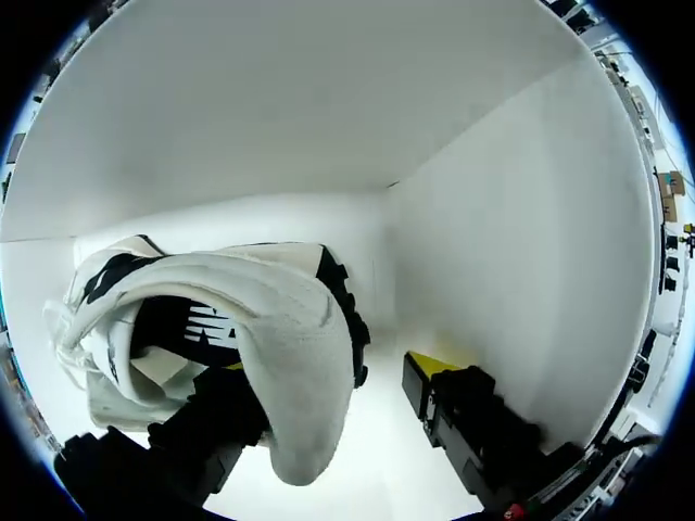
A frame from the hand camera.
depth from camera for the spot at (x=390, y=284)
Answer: 15.0 centimetres
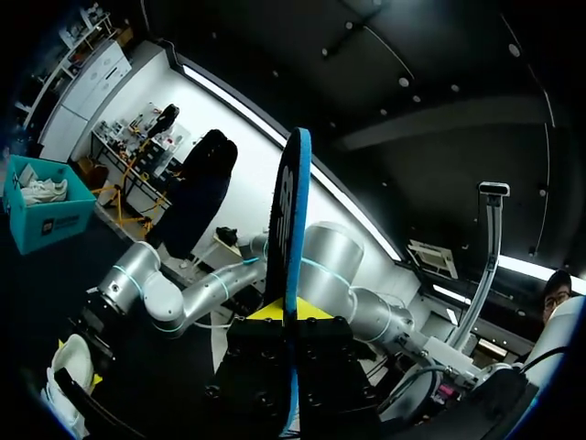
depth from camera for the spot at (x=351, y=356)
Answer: 6.4 centimetres
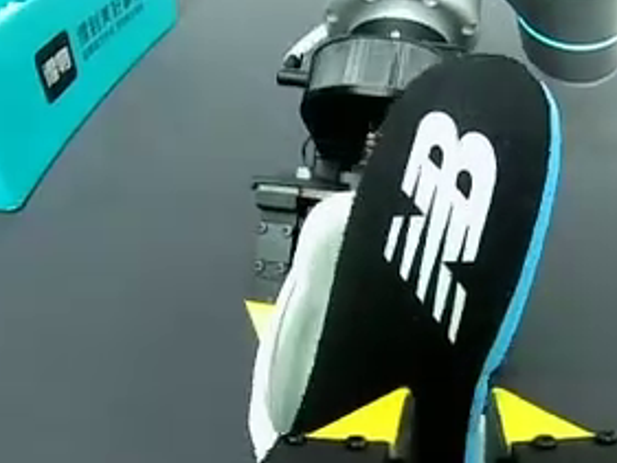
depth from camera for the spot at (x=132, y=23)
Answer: 52.4 centimetres
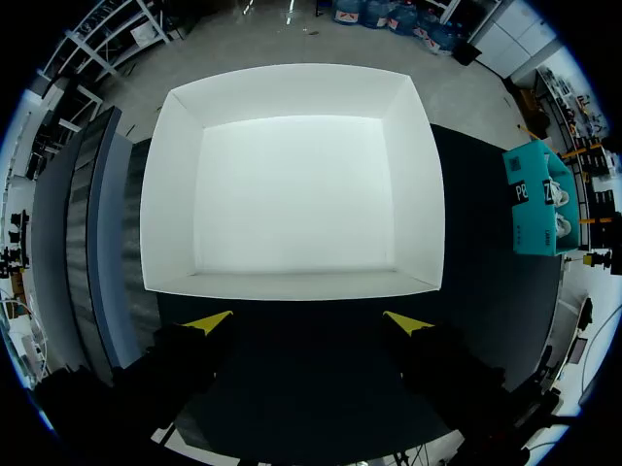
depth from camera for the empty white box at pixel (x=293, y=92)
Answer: 27.5 centimetres
